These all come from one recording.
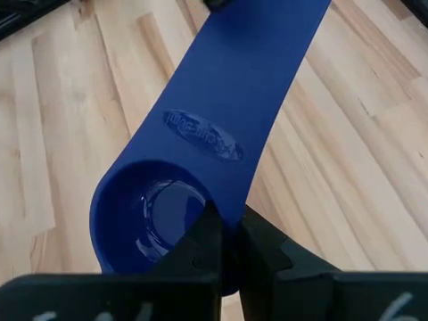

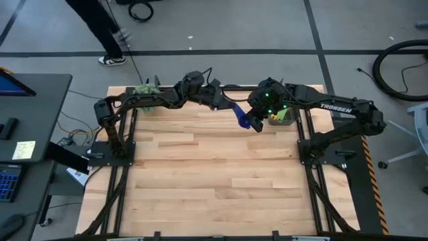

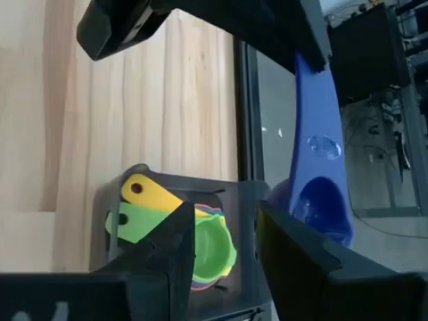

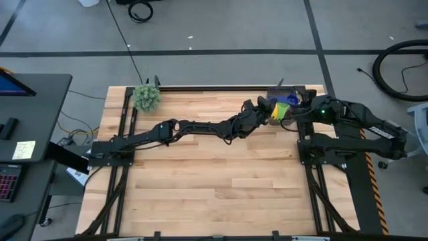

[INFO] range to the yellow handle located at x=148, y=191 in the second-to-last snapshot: 26.3 cm.
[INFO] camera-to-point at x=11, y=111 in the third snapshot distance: 25.2 cm.
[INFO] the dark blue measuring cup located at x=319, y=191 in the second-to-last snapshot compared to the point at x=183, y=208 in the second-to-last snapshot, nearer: The point at x=183, y=208 in the second-to-last snapshot.
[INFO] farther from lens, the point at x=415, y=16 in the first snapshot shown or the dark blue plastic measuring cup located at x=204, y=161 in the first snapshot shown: The point at x=415, y=16 in the first snapshot shown.
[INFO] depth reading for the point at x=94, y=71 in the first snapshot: 45.7 cm.
